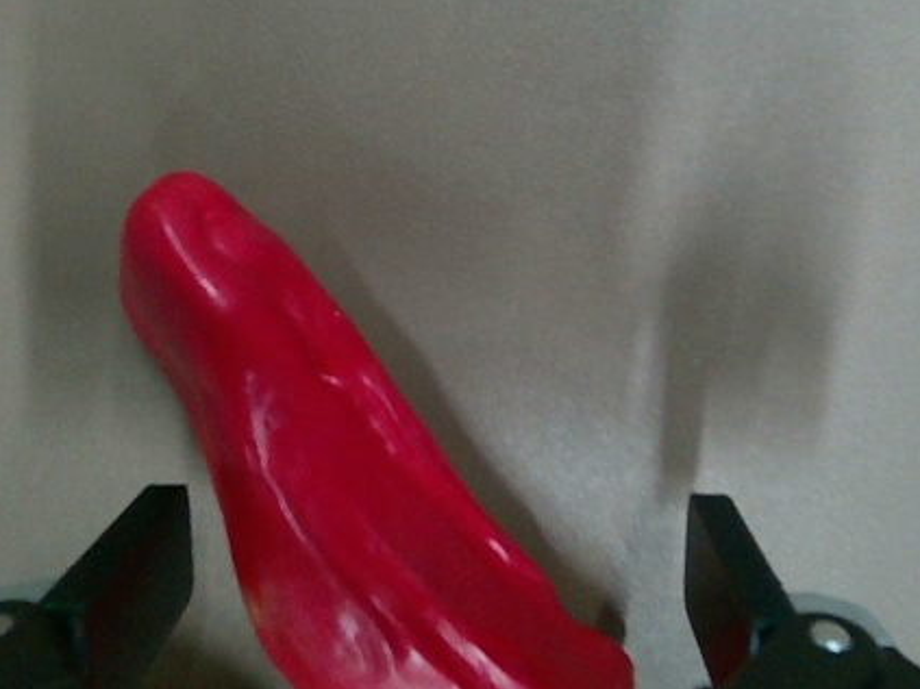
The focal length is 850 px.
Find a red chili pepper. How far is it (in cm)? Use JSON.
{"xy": [394, 600], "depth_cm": 13.0}
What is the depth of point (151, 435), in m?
0.17
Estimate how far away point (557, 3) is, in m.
0.15
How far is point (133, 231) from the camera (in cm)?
14.0
